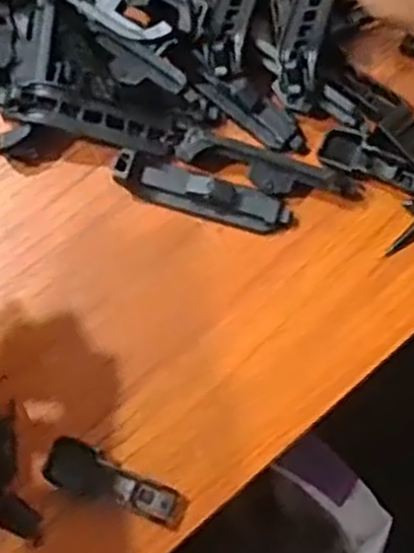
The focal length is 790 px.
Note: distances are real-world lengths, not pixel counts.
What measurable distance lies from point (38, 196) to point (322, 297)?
5.05 inches

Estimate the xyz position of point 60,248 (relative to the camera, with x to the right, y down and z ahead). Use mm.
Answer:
(-61, -12, 335)

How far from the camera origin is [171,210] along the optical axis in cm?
33.5

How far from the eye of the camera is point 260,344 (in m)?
0.324

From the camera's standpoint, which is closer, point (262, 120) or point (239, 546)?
point (262, 120)

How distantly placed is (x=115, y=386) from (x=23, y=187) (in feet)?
0.311

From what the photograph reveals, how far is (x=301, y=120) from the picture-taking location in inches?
13.58

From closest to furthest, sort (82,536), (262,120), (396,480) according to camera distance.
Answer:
(82,536) < (262,120) < (396,480)

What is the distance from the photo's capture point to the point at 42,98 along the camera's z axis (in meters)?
0.325

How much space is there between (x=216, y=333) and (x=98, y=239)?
63 mm

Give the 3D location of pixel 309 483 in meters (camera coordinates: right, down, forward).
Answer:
(0.059, 0.118, 0.455)

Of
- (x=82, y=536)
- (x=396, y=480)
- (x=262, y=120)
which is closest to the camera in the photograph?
(x=82, y=536)

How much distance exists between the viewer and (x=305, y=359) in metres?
0.322

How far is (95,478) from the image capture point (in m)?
0.308

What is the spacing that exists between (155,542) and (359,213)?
15.5 centimetres

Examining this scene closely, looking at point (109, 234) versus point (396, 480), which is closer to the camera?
point (109, 234)

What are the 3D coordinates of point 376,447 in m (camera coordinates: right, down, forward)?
(0.100, 0.100, 0.462)

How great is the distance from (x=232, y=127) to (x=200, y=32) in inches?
1.76

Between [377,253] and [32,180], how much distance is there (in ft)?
0.495

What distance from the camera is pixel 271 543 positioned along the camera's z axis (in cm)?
50.3

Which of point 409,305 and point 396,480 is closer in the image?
point 409,305

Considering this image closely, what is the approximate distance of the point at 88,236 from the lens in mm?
335

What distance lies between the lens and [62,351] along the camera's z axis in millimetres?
325
